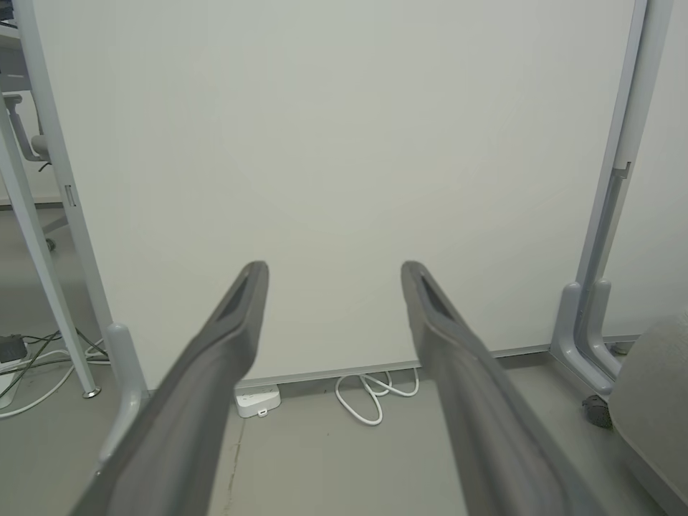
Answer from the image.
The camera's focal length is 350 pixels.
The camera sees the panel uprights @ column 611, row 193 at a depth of 0.698 meters.
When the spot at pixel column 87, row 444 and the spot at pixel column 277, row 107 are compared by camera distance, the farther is the spot at pixel column 87, row 444.
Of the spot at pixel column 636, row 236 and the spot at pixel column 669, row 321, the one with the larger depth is the spot at pixel column 636, row 236.
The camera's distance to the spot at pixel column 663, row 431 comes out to 0.476 meters.
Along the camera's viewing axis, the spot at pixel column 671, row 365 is 0.470 meters out.
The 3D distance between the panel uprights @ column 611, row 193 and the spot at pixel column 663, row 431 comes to 0.451 meters.
